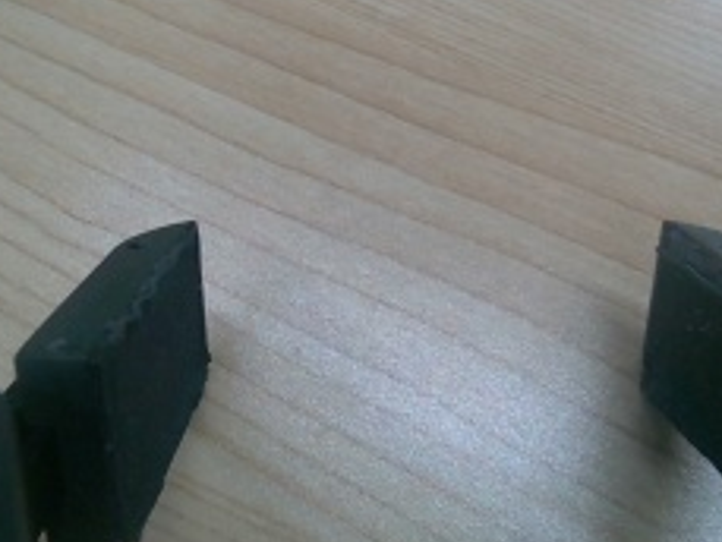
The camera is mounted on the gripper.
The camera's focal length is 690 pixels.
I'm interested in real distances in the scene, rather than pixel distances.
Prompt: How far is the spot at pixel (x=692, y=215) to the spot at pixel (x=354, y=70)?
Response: approx 6.8 centimeters

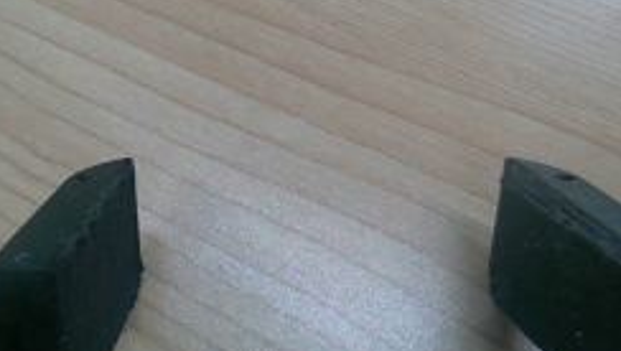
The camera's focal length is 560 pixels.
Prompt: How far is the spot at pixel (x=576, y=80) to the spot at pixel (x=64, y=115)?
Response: approx 11.9 centimeters

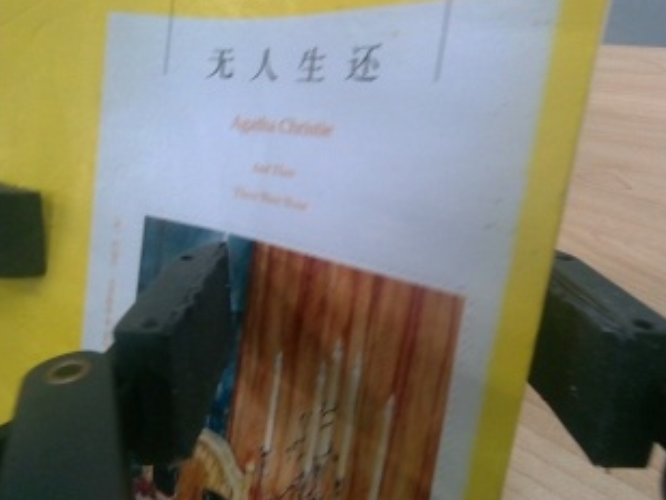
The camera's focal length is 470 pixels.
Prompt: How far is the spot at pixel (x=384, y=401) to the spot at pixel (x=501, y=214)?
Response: approx 5.3 centimeters

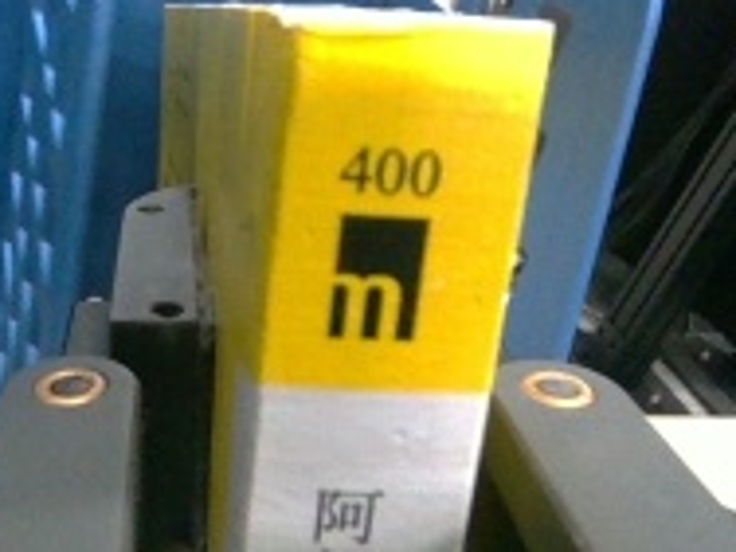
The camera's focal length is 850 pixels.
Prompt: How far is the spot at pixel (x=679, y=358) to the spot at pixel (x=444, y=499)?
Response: approx 173.3 centimeters

